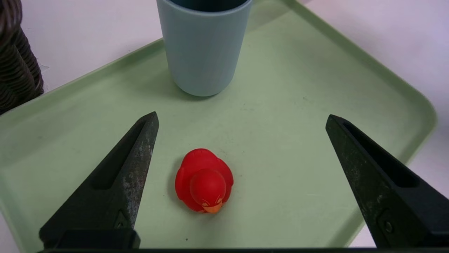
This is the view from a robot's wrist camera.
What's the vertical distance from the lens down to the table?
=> 200 millimeters
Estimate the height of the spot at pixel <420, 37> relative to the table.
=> 0 millimeters
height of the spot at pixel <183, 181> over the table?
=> 22 millimeters
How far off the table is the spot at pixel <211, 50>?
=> 75 millimeters
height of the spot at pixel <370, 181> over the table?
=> 121 millimeters
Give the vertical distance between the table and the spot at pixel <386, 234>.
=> 120 millimeters
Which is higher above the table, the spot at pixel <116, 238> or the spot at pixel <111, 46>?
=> the spot at pixel <116, 238>
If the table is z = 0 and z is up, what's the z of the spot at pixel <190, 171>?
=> 25 millimeters
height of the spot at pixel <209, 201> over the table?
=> 38 millimeters
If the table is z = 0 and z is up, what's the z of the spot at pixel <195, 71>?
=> 48 millimeters
